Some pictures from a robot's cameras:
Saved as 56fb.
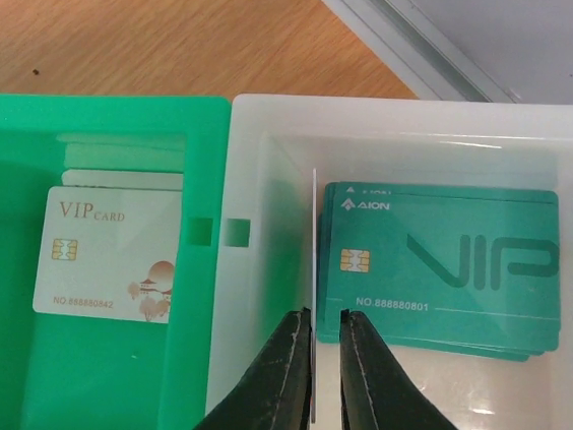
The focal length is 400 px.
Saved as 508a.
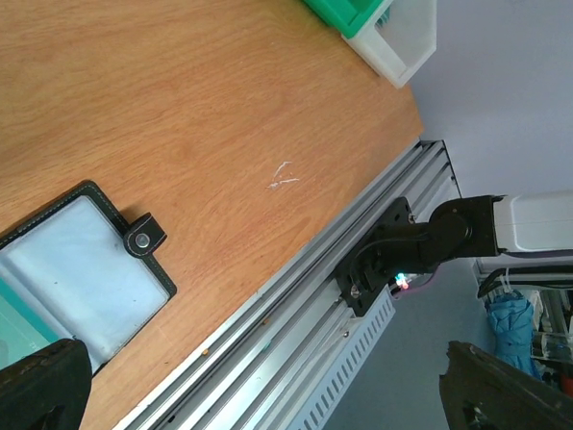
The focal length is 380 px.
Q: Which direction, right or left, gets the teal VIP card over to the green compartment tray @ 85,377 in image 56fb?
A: left
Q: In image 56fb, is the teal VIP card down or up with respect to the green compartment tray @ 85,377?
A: up
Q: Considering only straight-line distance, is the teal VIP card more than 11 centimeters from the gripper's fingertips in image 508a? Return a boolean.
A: true
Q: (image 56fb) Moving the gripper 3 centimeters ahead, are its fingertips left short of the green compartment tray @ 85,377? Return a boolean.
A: true
